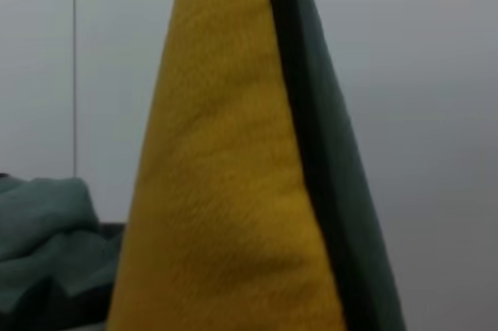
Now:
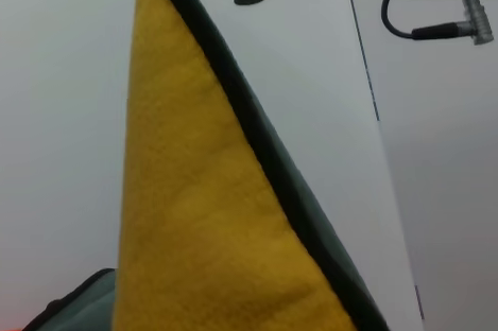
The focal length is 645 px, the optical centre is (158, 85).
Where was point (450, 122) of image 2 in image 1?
[349, 79]
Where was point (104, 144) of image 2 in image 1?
[12, 49]
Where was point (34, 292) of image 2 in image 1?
out of view
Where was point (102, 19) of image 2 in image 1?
out of view
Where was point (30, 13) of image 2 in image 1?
out of view
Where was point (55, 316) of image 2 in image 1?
out of view
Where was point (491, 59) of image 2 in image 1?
[396, 25]
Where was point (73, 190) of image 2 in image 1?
out of view
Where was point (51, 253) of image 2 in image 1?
out of view
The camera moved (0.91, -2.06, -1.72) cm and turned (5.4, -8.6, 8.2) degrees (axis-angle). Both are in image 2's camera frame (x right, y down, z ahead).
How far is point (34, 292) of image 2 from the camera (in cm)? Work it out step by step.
Match in image 1: out of view, so can't triangulate
Estimated depth ≈ 51.4 cm
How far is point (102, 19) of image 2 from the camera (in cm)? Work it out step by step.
Match in image 1: out of view, so can't triangulate
Estimated depth ≈ 63.6 cm
